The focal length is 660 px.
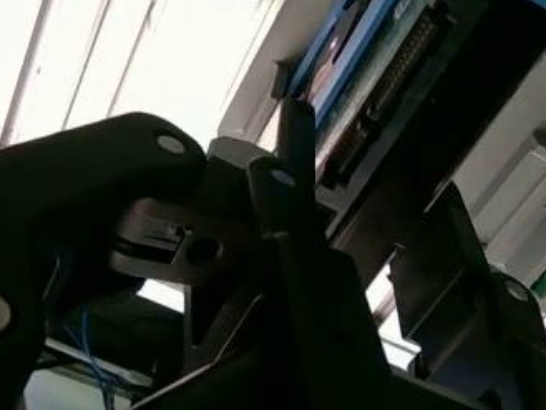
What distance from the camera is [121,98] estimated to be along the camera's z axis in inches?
11.53

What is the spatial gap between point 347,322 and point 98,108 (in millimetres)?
235

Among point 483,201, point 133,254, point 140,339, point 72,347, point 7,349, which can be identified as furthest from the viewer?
point 140,339

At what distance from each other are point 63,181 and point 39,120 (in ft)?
0.746

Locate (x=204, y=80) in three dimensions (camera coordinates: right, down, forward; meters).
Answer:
(-0.029, -0.053, 0.285)

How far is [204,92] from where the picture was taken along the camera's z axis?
288mm

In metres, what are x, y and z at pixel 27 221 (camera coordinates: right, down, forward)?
(-0.030, 0.002, 0.081)

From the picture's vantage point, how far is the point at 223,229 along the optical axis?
110 mm

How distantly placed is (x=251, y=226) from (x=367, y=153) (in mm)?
32

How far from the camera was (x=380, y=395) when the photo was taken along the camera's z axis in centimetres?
7.6

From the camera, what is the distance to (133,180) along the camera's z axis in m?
0.099

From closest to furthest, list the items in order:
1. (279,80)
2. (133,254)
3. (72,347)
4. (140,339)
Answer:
(133,254) → (279,80) → (72,347) → (140,339)

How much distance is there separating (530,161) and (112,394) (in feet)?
3.938

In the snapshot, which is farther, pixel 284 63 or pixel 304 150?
pixel 284 63

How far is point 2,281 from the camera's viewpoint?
0.072 metres

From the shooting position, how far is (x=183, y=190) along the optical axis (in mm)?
108

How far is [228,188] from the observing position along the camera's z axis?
0.381ft

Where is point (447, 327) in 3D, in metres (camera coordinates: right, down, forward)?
(0.033, 0.023, 0.123)

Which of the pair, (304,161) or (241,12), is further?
(241,12)

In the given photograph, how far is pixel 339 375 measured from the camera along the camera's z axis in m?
0.076

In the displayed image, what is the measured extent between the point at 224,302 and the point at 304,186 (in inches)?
0.98

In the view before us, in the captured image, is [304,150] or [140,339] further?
[140,339]

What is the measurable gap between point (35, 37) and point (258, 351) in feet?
0.778
